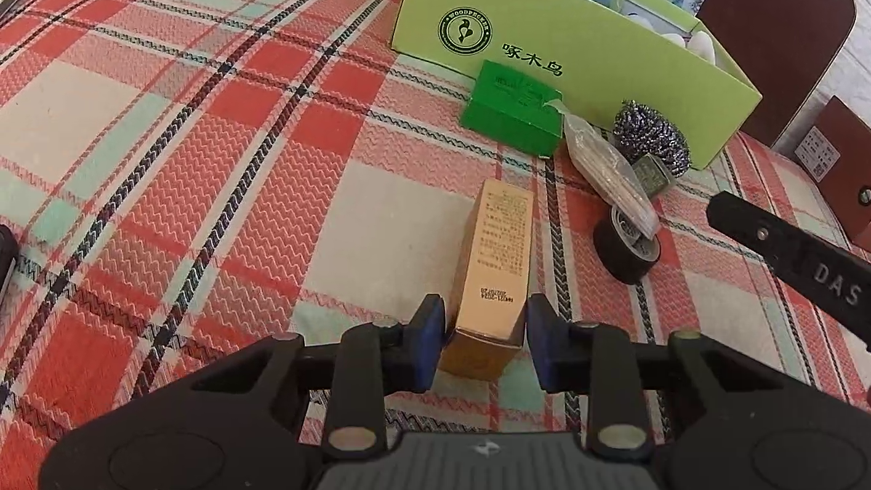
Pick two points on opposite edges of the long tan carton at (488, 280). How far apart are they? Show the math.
Physical size ≈ 2.1 cm
Endpoints: (465, 275), (528, 289)
Size in the image = √((528 - 465)² + (289 - 275)²) = 65 px
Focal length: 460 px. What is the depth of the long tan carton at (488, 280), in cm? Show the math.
Depth = focal length · physical size / size in the image = 460 · 2.1 / 65 = 14.9 cm
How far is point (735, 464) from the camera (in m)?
0.05
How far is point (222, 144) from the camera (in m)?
0.19
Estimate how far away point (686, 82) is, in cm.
30.5
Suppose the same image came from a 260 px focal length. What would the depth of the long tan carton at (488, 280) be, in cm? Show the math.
Depth = focal length · physical size / size in the image = 260 · 2.1 / 65 = 8.4 cm
